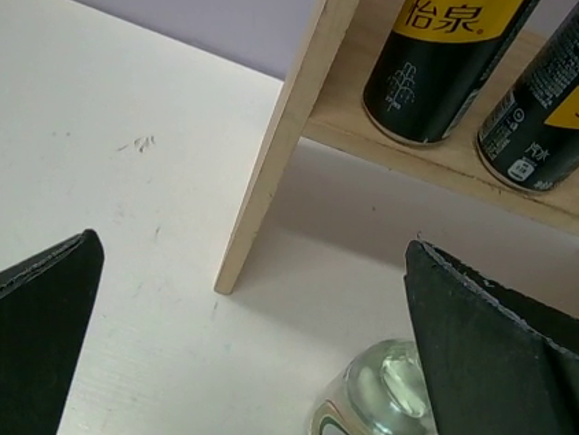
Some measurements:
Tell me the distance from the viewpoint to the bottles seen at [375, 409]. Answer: around 30.5 cm
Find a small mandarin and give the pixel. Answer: not visible
